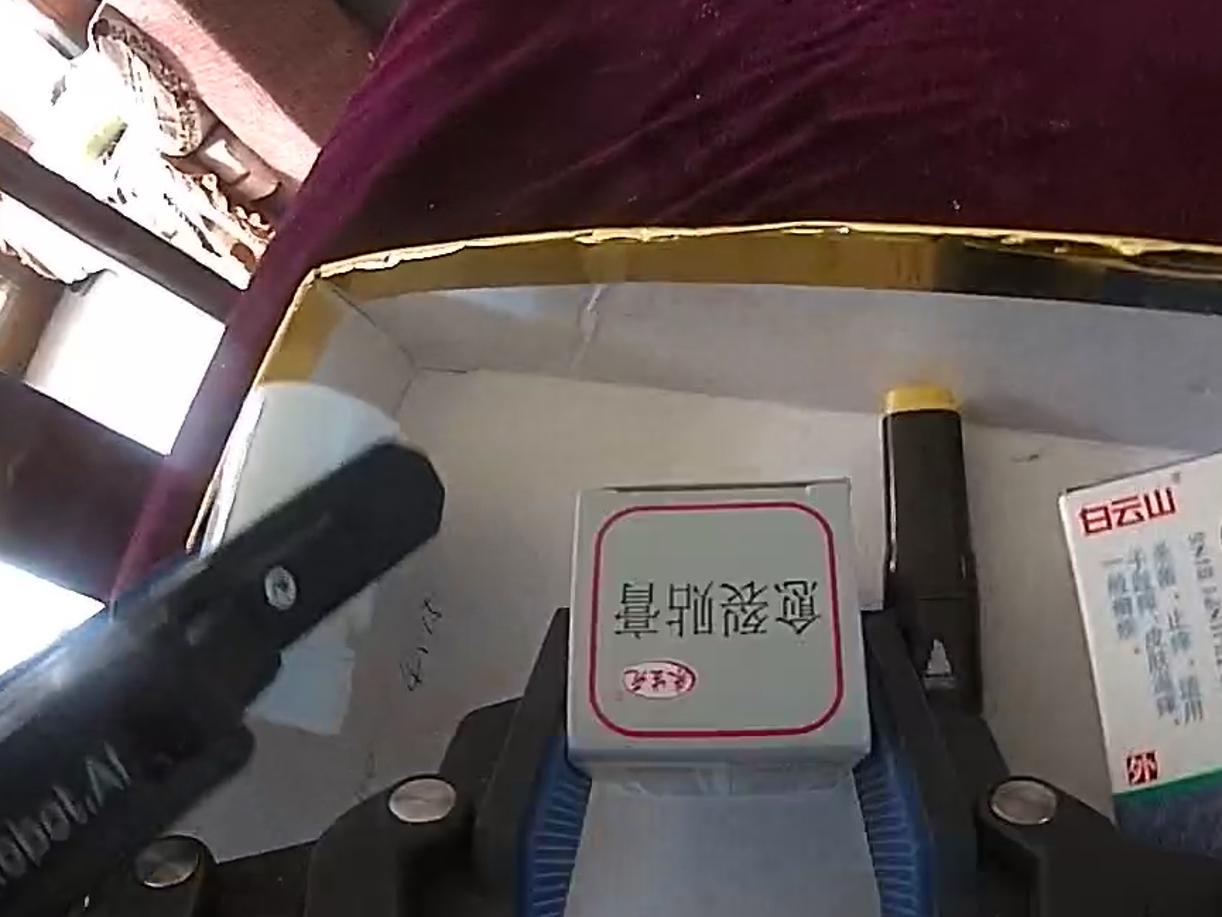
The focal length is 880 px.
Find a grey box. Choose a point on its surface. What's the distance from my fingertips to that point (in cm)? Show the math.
Where the fingertips would meet: pixel (724, 664), depth ≈ 12.9 cm
Grey box: pixel (718, 637), depth ≈ 9.4 cm
Ahead = object depth - fingertip depth = 9.4 - 12.9 = -3.5 cm
Right of the fingertips ≈ -0.1 cm
Down from the fingertips ≈ -1.3 cm
Distance = √(ahead² + right² + down²) = √((-3.5)² + (-0.1)² + (-1.3)²) = 3.7 cm
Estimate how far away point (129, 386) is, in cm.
171.1
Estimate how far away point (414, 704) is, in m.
0.16
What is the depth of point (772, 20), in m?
0.21
